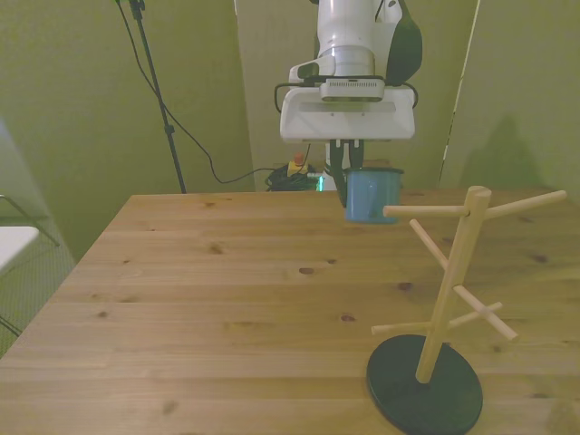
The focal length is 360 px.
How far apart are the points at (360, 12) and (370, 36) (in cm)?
3.6
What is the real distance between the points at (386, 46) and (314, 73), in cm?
15.8
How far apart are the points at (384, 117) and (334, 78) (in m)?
0.09
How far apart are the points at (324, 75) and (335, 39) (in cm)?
5.5
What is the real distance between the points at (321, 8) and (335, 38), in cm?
6.5
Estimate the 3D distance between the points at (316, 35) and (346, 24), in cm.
9.0
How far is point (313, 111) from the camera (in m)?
0.53
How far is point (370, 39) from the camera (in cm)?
52.3
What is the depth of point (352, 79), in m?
0.51
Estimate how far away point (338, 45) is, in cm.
50.8
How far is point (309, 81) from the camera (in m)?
0.52
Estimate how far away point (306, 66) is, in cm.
51.5
